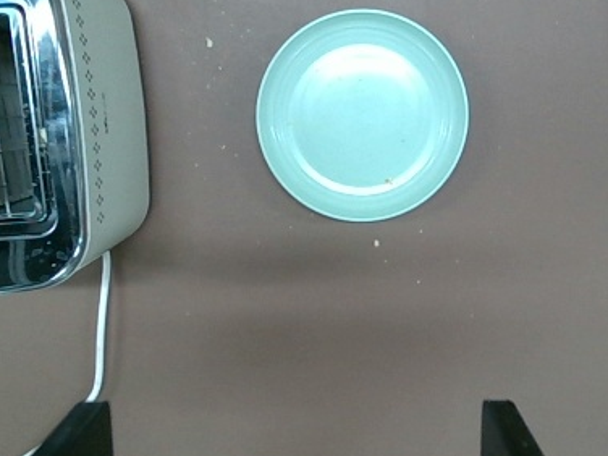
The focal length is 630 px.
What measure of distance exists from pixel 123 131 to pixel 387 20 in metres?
0.255

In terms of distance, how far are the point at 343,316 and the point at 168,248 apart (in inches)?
7.38

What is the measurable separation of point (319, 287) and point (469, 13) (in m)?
0.305

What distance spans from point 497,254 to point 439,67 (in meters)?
0.197

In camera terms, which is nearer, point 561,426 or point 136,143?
point 136,143

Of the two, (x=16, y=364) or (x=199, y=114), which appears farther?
(x=16, y=364)

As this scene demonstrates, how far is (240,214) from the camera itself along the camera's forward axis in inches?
24.60

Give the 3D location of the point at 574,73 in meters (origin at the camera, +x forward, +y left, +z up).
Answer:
(0.582, -0.262, 0.149)

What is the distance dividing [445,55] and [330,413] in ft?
1.242

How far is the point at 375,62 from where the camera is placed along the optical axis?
0.580 meters

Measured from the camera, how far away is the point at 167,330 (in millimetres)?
653

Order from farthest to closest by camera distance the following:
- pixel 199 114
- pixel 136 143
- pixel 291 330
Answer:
pixel 291 330 > pixel 199 114 > pixel 136 143

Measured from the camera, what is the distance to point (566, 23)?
0.573 metres

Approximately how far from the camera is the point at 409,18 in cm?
57.8

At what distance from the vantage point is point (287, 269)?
24.99 inches

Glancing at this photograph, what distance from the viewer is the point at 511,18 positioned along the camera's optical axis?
57.4 cm

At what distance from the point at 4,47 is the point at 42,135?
0.266ft

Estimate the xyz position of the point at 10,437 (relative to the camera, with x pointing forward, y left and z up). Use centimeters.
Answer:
(68.4, 30.4, -21.6)

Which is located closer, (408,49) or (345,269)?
(408,49)

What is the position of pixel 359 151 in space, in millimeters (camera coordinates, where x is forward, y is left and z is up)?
(600, -54, 75)

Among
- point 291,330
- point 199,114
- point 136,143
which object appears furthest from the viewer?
point 291,330

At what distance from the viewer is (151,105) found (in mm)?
605

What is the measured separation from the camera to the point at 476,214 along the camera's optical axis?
0.615 meters
